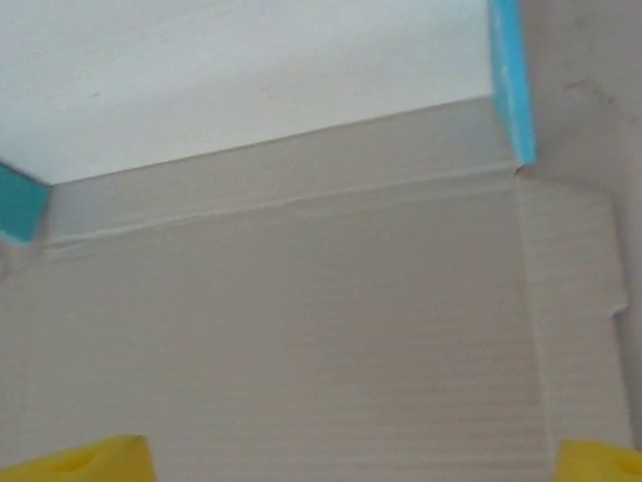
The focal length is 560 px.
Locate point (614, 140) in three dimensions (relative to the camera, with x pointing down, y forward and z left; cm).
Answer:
(-3.0, 16.3, -8.8)

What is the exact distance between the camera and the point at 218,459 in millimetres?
183

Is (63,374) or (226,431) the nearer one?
(226,431)

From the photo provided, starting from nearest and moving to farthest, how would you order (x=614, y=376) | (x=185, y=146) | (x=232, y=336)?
(x=614, y=376) < (x=232, y=336) < (x=185, y=146)

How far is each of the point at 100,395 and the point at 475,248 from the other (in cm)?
14.4

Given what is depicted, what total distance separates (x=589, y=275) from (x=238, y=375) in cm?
11.5

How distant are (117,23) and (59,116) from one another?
57 millimetres

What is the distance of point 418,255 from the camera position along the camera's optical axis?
6.96 inches

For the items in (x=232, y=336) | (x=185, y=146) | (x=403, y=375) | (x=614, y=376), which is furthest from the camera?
(x=185, y=146)

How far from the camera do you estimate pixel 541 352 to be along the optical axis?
15.4 cm

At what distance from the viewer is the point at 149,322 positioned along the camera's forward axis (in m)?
0.209

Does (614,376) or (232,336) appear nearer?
(614,376)

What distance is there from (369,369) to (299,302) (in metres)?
0.033

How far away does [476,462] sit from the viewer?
15.3cm

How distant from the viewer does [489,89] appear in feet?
0.592

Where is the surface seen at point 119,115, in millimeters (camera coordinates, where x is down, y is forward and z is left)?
(-43, 196, 69)

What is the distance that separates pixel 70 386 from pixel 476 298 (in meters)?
0.154

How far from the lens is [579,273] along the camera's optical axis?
156 mm

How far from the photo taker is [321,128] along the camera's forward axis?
7.99 inches

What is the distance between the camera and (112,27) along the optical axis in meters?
0.156

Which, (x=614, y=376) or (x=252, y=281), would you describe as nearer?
(x=614, y=376)

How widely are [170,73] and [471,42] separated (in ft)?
0.296

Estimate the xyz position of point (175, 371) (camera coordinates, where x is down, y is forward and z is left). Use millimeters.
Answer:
(46, 199, 51)
